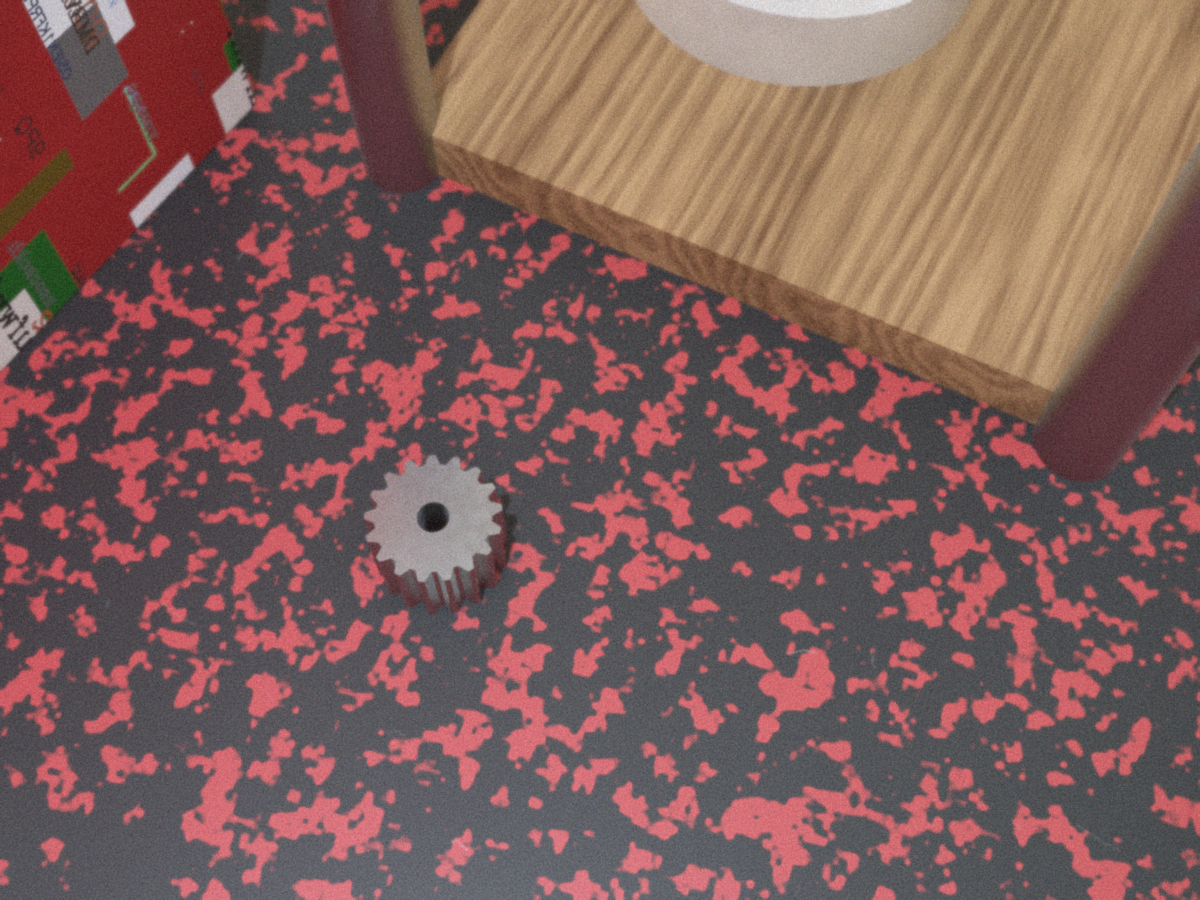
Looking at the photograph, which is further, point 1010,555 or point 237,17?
point 237,17

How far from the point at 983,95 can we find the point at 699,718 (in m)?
0.171

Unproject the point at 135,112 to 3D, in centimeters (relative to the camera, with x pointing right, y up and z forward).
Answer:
(-10.8, 7.9, 33.9)

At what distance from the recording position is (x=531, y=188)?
35.4cm

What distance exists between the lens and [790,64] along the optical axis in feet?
1.164

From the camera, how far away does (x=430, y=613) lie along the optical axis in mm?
317

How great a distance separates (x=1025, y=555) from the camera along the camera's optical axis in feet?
1.059

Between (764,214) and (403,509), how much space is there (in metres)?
0.112

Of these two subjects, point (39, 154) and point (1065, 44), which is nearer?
point (39, 154)

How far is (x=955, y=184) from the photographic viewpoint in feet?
1.142

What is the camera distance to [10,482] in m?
0.332

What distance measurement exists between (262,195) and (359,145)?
1.15 inches

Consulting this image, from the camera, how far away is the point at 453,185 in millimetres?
368

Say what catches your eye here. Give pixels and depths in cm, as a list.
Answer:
- gear (444, 553): 30.2 cm

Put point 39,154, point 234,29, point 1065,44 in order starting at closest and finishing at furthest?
point 39,154 < point 1065,44 < point 234,29

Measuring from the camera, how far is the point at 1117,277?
13.24 inches

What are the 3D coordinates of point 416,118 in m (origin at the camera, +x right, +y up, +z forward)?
(-0.044, 0.079, 0.345)

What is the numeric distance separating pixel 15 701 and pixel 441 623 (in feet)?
0.301
